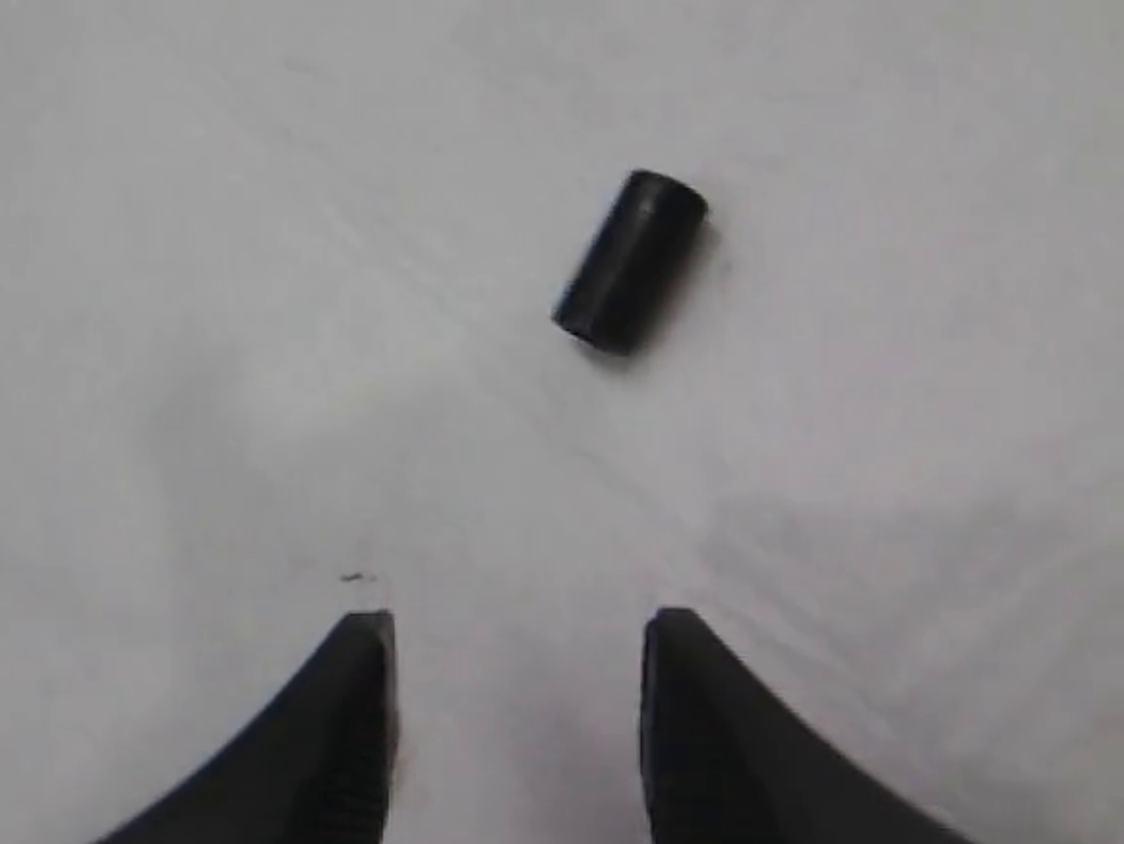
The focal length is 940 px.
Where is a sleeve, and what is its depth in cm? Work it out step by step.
Pixel: (631, 262)
Edge pixels: (588, 346), (678, 183)
Apparent size = sqrt((678 - 588)^2 + (346 - 183)^2) = 186 px
Physical size: about 3.5 cm
Distance = focal length * physical size / apparent size = 940 * 3.5 / 186 = 17.7 cm
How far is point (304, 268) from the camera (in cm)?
22.4
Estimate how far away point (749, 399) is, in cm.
18.6
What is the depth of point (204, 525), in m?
0.221
